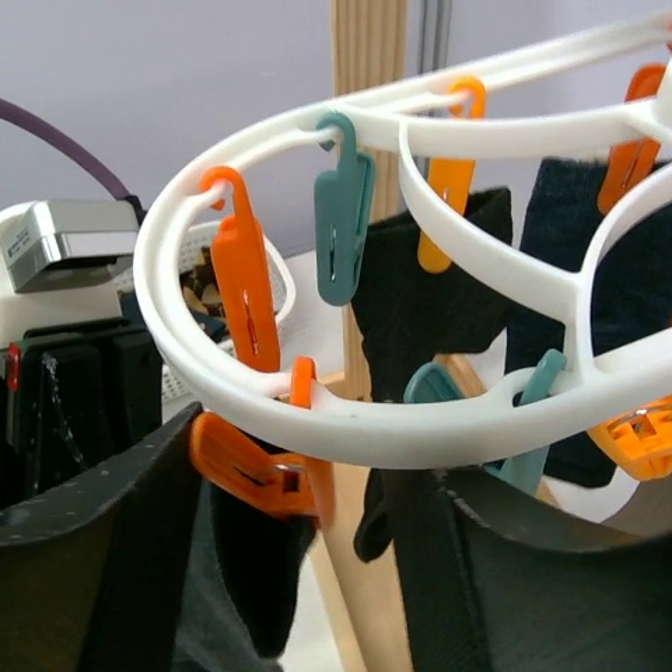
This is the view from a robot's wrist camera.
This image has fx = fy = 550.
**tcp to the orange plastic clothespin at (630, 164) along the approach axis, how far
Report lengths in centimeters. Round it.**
roughly 10 cm

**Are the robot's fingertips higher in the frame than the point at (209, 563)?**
yes

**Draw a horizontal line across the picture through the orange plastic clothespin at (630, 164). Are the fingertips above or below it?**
below

